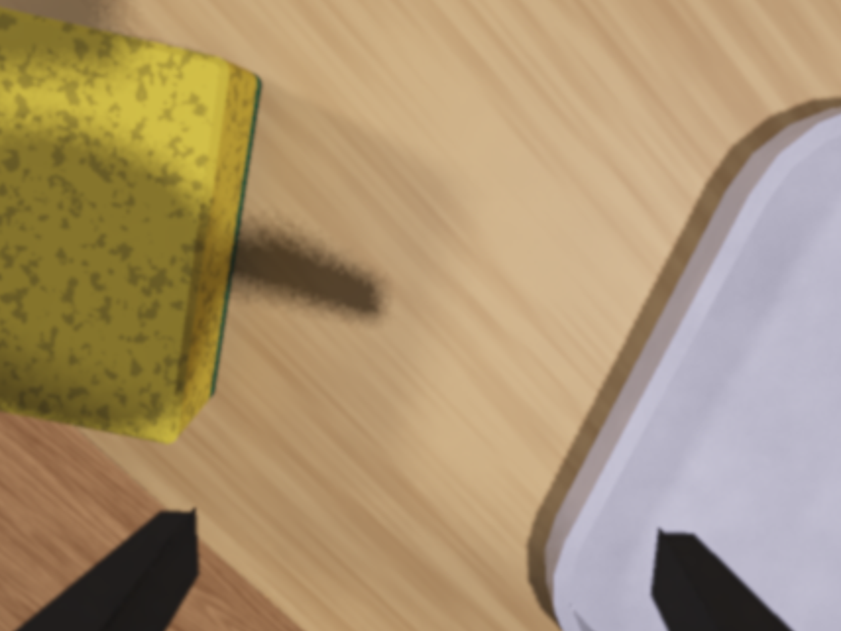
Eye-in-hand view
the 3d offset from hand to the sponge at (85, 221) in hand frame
Travel 3.7 inches to the left, 1.9 inches up and 3.0 inches forward.
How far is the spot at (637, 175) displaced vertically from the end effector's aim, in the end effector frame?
Approximately 2.3 inches up.
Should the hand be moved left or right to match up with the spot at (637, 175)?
That's right.
